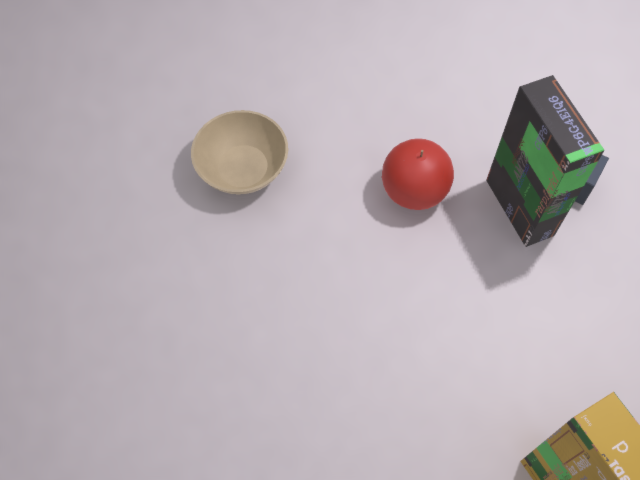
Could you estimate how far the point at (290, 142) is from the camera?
90.0 centimetres
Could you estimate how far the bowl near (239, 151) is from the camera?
89.0 centimetres
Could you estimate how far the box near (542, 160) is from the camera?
72.5 centimetres
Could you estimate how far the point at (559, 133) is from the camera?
69.2 centimetres
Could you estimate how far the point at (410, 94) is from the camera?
92.9 centimetres
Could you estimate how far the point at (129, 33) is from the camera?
97.9 centimetres
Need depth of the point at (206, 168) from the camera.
86.6 centimetres
